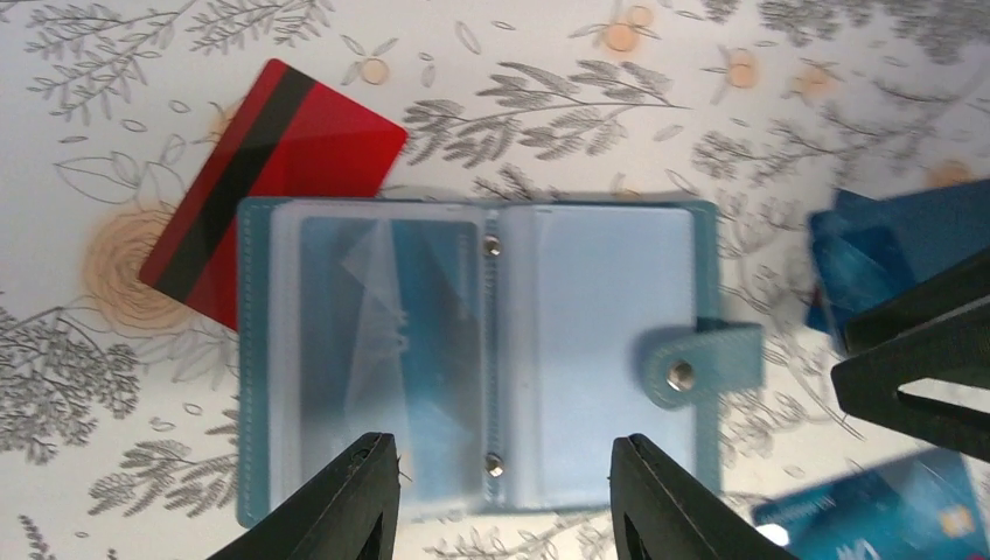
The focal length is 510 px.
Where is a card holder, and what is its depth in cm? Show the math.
Position in the image: (431, 308)
Endpoints: (243, 362), (761, 362)
Size in pixels = 761 - 243 = 518 px
True size: about 16.1 cm
Depth = focal length * true size / size in pixels = 510 * 16.1 / 518 = 15.9 cm
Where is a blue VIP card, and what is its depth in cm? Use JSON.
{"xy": [896, 512], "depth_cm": 18.1}
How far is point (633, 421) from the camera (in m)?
0.163
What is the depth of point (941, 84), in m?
0.193
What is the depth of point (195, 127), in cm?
16.5
